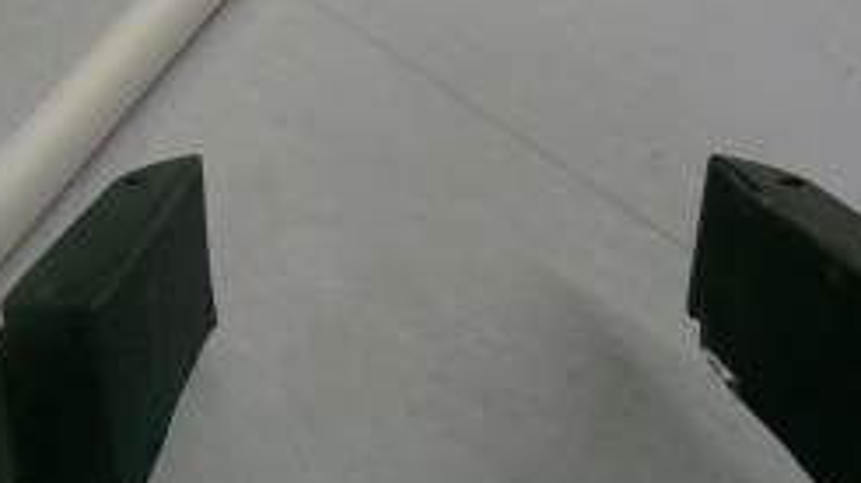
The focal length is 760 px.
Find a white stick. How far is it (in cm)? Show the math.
Location: (64, 96)
Edge pixels: (1, 147), (54, 198)
Apparent size = √((54 - 1)² + (198 - 147)²) = 74 px
Real size ≈ 1.2 cm
Depth = focal length · real size / apparent size = 760 · 1.2 / 74 = 12.3 cm
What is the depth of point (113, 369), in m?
0.067
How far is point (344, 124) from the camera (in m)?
0.145
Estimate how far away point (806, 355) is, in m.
0.075
